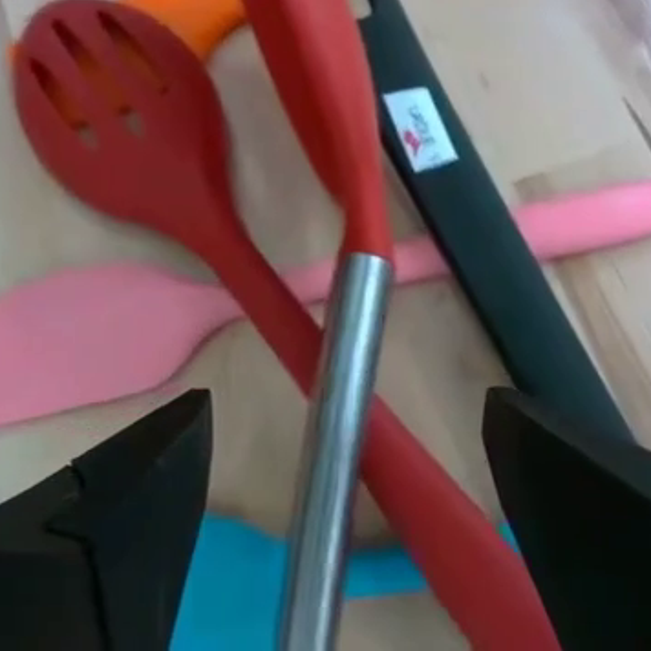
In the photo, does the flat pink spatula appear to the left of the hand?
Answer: yep
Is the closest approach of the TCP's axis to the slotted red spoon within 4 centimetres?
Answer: nope
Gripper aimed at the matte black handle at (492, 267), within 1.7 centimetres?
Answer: nope
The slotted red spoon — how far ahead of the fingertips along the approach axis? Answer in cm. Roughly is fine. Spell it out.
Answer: eight centimetres
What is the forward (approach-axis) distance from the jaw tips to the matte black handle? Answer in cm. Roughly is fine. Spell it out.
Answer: five centimetres
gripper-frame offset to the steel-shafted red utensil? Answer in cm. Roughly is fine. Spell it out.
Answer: left: zero centimetres, up: zero centimetres, forward: two centimetres
